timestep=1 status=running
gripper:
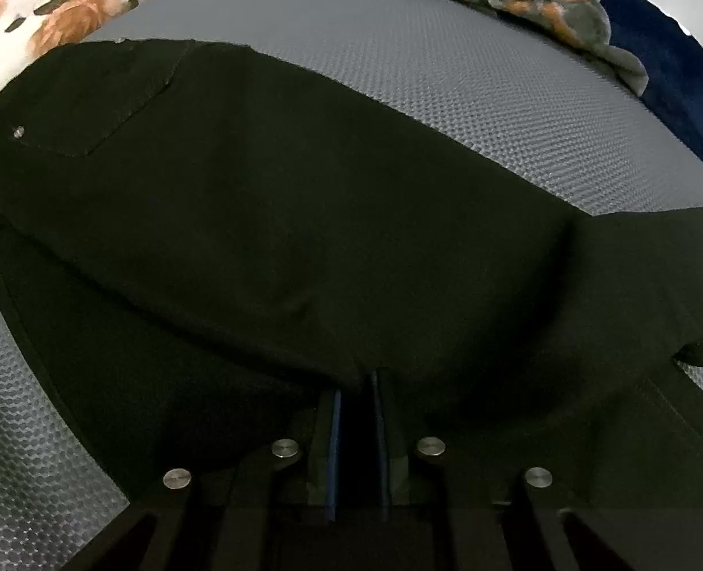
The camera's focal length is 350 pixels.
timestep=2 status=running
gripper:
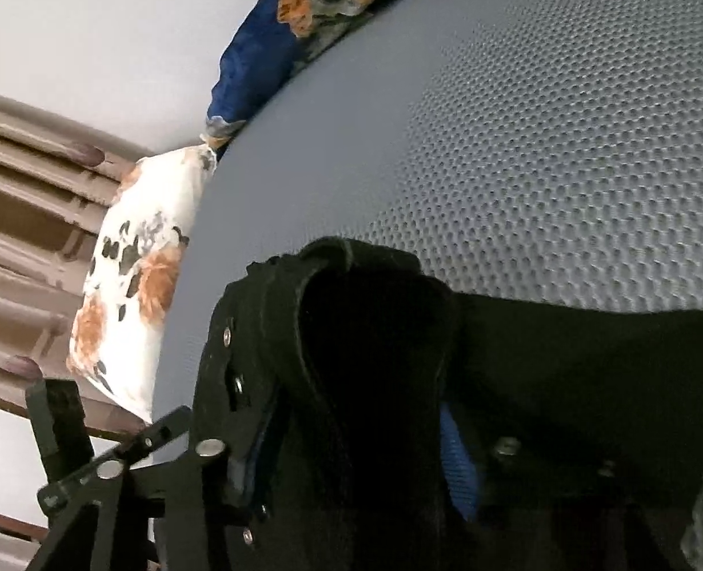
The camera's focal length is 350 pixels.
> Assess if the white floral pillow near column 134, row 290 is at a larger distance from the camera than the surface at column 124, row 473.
yes
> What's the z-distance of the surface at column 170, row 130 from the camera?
810 mm
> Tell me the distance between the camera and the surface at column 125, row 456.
199 mm
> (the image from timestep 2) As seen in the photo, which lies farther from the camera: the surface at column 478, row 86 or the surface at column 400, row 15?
the surface at column 400, row 15
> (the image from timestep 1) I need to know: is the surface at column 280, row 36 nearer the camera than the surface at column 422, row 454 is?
no
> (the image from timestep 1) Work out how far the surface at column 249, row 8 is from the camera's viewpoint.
291 mm
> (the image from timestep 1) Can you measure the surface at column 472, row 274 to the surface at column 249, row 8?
381 mm
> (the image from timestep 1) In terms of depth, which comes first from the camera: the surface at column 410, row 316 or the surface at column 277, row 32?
the surface at column 410, row 316
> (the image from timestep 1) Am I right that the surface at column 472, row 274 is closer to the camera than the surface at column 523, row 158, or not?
yes
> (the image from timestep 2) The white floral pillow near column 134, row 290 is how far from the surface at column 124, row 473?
704 mm
